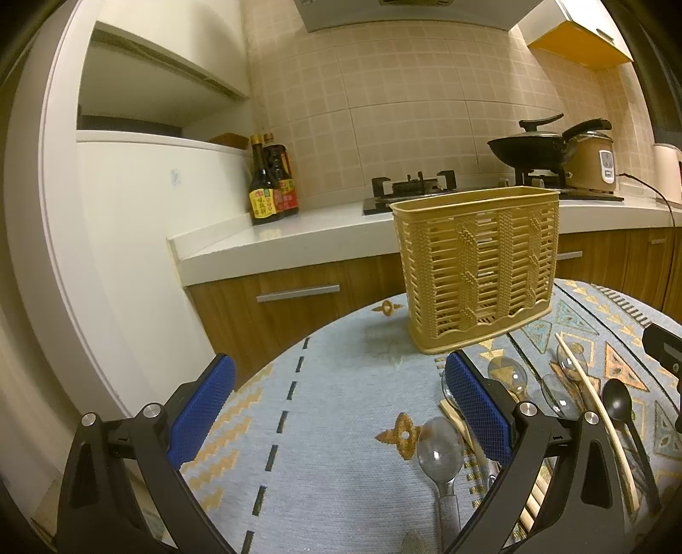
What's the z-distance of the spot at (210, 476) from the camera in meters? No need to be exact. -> 0.15m
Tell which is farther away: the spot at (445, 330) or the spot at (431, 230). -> the spot at (445, 330)
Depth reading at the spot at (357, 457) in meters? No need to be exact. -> 0.16m
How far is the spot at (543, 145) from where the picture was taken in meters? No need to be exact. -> 0.46m
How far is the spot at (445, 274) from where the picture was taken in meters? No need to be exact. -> 0.22m
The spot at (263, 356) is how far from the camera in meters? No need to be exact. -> 0.49m
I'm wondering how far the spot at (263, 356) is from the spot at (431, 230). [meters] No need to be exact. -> 0.41m
